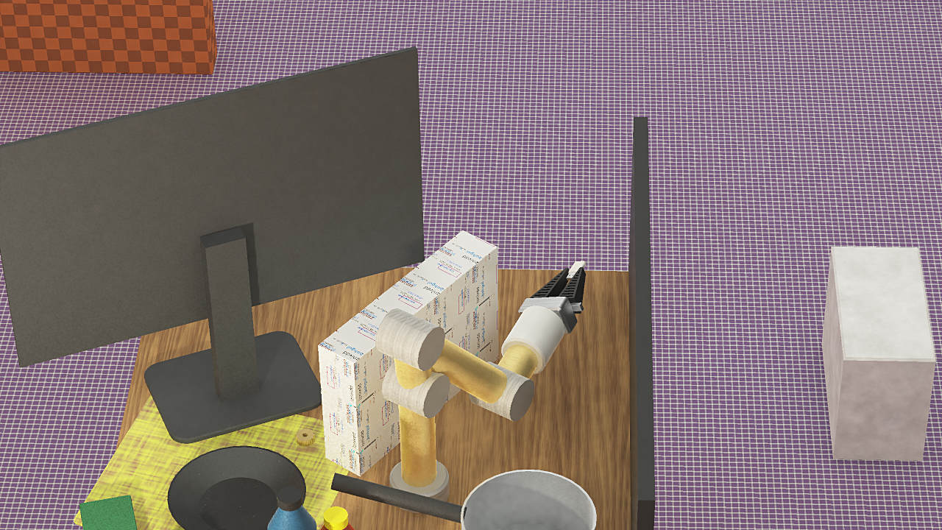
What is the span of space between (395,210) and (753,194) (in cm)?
190.7

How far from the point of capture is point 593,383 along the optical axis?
11.387 ft

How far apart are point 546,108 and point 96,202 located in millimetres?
2329

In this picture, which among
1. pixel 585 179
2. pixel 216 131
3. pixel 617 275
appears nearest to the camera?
pixel 216 131

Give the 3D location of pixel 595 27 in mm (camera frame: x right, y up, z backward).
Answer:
(279, 535, -5654)

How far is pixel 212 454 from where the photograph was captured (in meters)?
3.336

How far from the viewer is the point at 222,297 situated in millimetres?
3326

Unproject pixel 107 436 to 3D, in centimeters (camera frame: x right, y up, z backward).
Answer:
(-66.9, -31.5, -462.7)

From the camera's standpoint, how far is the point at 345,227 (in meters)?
3.371

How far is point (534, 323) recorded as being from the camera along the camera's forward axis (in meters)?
3.342

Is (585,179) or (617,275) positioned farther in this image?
(585,179)

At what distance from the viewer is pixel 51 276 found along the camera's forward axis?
3.230m

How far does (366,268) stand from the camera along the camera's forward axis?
11.248 feet

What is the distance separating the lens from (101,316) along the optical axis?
330.0 centimetres

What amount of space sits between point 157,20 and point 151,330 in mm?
2198

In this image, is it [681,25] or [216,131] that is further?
[681,25]

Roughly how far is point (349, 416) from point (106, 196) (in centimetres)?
42.5
